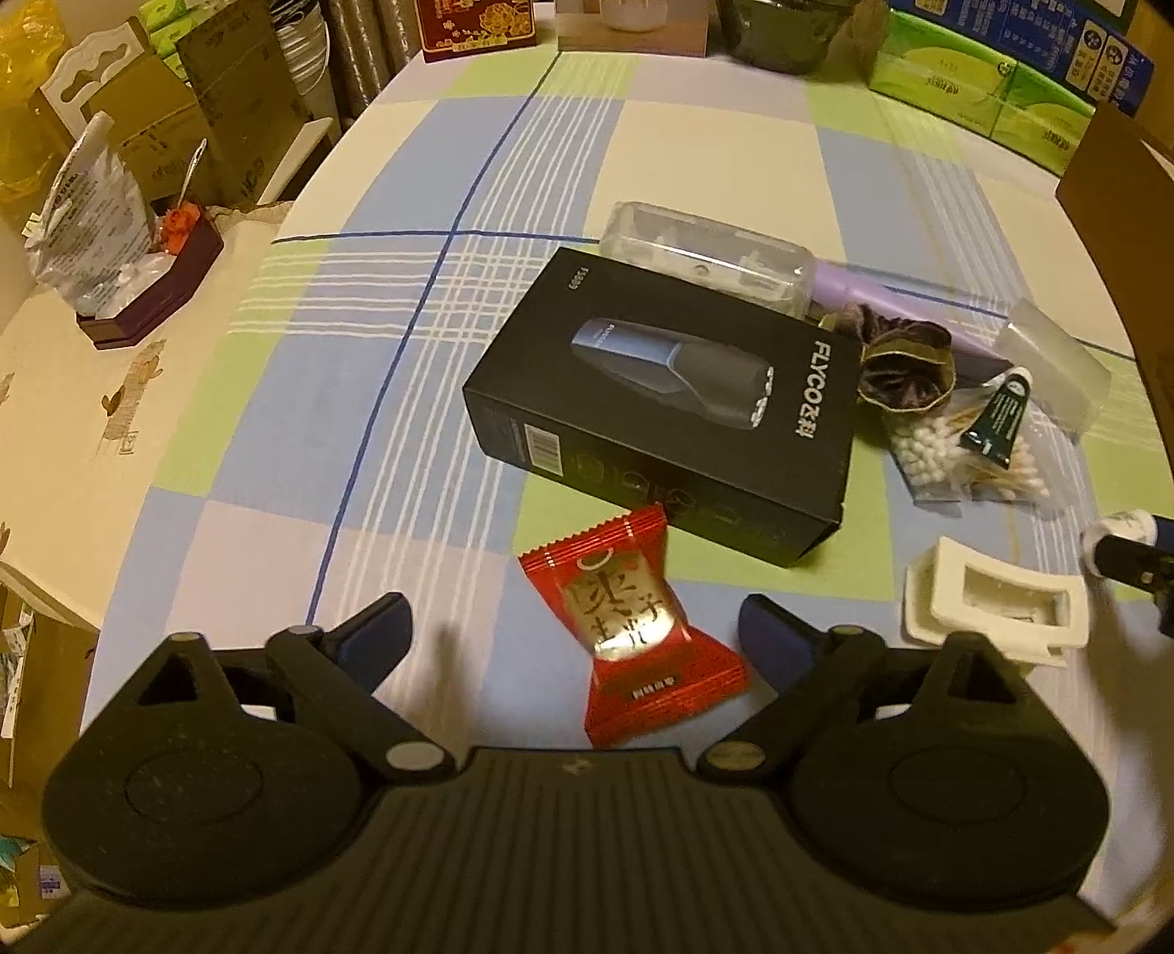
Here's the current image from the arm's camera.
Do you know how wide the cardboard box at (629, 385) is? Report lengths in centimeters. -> The cardboard box at (629, 385): about 8.6cm.
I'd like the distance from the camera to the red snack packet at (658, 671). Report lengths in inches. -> It's 6.0in away.
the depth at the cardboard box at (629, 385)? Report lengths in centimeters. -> The cardboard box at (629, 385) sits about 17.7cm away.
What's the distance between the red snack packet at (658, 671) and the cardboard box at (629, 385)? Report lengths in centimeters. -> My estimate is 9.0cm.
